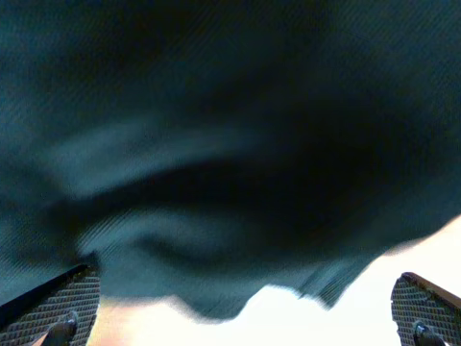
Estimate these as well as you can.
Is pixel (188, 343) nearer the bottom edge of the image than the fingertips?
Yes.
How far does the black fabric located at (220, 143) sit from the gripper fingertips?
4.5 cm.
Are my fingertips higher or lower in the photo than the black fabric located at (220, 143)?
Lower.
